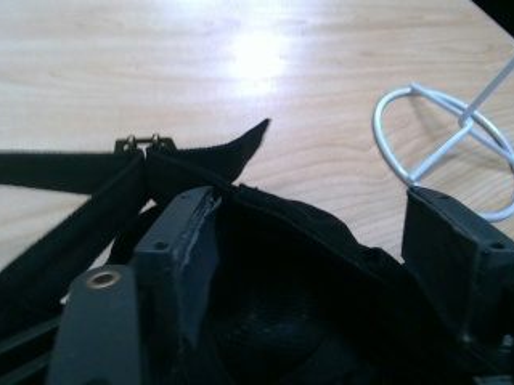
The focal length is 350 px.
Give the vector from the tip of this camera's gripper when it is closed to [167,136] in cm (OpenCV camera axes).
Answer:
(-6.9, -4.1, 10.3)

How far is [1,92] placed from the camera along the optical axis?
0.211 m

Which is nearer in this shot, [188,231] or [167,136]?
[188,231]

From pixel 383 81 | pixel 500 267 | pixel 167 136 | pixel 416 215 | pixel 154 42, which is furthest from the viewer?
pixel 383 81

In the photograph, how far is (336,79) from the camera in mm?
297

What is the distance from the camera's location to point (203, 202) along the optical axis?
3.58 inches

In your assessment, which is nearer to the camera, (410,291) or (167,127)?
(410,291)

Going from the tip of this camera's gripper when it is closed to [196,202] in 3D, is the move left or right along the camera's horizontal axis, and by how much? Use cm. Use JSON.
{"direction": "left", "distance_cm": 3.0}

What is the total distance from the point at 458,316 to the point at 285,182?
0.155 meters

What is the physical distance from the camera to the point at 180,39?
277 mm

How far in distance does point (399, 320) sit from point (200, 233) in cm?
5.2

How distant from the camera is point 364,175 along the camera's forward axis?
241 millimetres

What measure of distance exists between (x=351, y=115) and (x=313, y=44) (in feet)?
0.295

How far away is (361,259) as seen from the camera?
8.6 centimetres

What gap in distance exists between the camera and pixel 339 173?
237 mm

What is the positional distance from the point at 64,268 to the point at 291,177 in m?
0.156

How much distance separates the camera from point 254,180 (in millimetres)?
218

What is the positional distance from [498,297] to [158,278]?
0.222ft

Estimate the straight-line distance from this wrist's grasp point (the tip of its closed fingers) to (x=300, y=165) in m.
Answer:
0.123

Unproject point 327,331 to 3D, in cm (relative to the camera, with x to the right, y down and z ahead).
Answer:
(1.9, 3.8, 9.5)

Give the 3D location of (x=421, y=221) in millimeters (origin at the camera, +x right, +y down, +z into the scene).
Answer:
(42, 8, 87)

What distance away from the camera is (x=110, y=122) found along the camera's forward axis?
8.54 inches

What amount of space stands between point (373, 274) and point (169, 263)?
0.160ft

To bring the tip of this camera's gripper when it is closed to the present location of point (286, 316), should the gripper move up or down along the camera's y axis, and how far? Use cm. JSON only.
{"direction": "down", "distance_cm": 2.7}

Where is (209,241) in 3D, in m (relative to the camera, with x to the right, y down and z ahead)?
(-0.012, 0.013, 0.090)

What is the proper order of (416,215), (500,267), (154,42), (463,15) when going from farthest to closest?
1. (463,15)
2. (154,42)
3. (416,215)
4. (500,267)

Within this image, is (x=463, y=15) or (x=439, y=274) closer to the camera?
(x=439, y=274)
